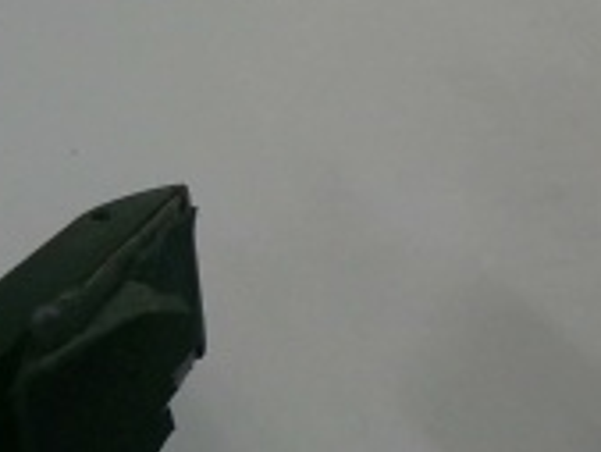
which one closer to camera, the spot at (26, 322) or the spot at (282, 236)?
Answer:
the spot at (26, 322)
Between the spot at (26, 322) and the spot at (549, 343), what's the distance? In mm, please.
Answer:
87 millimeters
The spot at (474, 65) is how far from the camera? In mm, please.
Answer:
160 millimeters
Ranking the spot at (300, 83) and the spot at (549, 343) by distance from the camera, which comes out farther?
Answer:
the spot at (300, 83)
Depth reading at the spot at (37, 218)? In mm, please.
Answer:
174 millimeters
